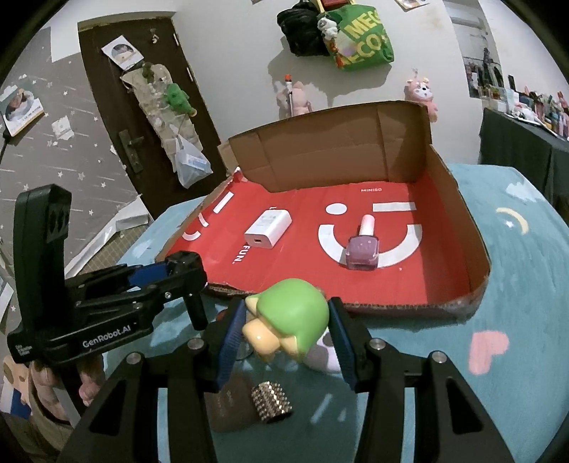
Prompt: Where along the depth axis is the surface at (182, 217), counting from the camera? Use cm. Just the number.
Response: 52.3

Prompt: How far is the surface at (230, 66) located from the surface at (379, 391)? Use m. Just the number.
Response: 1.617

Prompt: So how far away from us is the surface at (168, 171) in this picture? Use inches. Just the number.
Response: 43.2

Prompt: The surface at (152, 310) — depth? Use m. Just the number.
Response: 0.111

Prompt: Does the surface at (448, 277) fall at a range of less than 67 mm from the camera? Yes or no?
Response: no

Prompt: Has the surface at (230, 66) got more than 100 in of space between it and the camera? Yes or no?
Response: no

